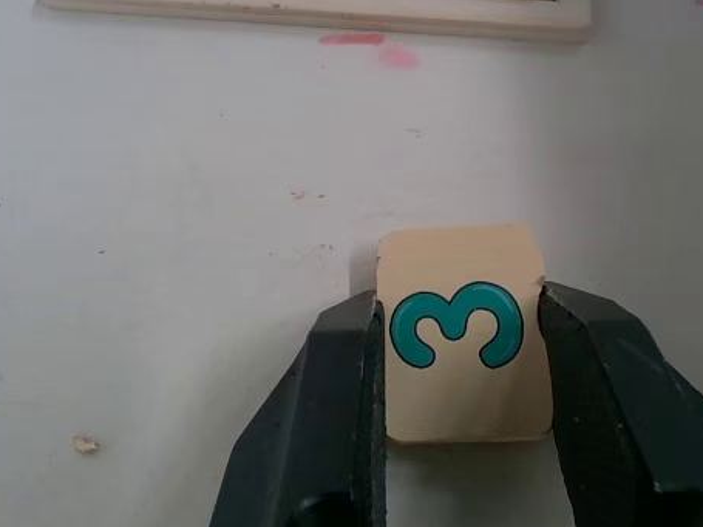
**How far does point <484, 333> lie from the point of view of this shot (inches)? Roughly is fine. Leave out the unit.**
4

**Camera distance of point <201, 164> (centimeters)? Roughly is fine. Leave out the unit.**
12

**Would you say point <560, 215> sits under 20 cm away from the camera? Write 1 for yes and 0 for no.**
1

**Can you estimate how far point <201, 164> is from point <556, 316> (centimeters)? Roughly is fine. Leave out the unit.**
7

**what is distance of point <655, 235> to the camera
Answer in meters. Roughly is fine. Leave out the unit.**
0.11

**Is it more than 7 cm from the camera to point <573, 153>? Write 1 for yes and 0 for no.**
1

